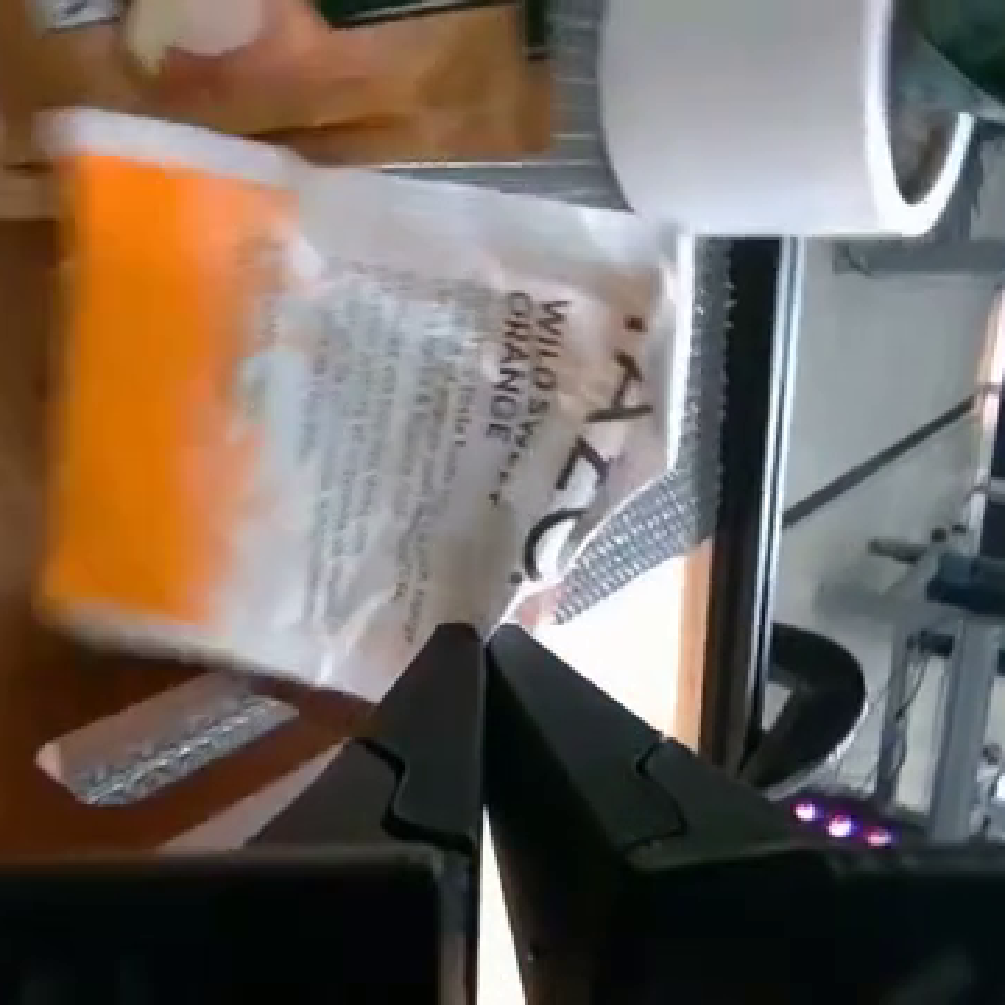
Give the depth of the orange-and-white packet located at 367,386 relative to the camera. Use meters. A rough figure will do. around 0.11 meters
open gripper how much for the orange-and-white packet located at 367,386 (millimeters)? around 73 millimeters
